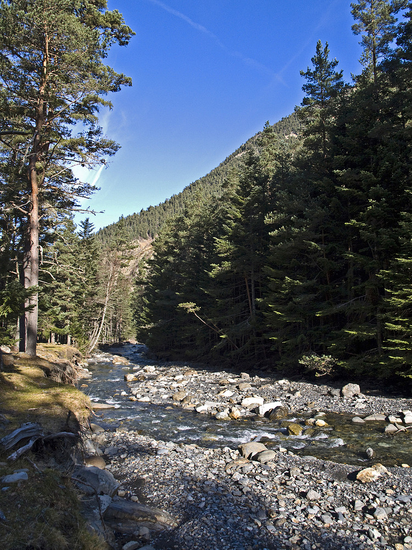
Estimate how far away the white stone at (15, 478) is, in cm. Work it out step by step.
Opposite edges: (0, 481), (27, 474)
Actual size ≈ 37.5 cm
Size in the image = √((27 − 0)² + (481 − 474)²) = 28 px
Focal length ≈ 320 px
Depth = focal length × actual size ÷ size in the image = 320 × 37.5 ÷ 28 = 428.6 cm
